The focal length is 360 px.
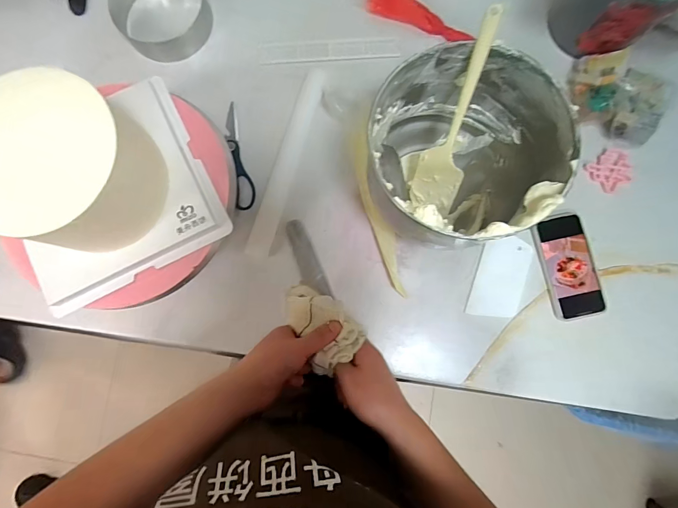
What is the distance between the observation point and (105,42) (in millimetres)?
627

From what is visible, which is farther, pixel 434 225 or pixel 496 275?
pixel 496 275

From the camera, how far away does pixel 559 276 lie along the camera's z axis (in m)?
0.57

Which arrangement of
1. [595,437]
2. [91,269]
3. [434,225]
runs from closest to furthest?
[434,225], [91,269], [595,437]

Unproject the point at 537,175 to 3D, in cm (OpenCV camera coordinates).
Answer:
(25.7, -10.2, 47.1)

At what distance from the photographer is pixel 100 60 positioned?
0.62 meters

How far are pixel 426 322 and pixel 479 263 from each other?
0.13m

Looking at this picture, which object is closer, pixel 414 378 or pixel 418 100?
pixel 418 100

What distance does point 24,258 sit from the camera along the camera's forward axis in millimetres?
447

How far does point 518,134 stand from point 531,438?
1375 mm

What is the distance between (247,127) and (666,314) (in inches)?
29.40

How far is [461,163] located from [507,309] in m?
0.24

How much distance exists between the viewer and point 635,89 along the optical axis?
55.0 cm

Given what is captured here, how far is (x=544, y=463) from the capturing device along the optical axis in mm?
1394

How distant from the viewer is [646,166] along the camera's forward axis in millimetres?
615

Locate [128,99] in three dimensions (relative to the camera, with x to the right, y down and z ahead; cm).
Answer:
(-26.5, -19.5, 45.8)

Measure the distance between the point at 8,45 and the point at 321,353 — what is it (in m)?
0.74

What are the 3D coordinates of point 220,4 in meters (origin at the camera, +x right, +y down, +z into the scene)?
(-0.212, -0.445, 0.648)

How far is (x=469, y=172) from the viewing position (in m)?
0.57

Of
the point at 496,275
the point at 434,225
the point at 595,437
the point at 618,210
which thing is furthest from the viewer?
the point at 595,437

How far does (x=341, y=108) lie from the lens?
0.59m

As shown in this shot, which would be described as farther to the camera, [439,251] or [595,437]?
[595,437]

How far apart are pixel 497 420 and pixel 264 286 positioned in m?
1.32
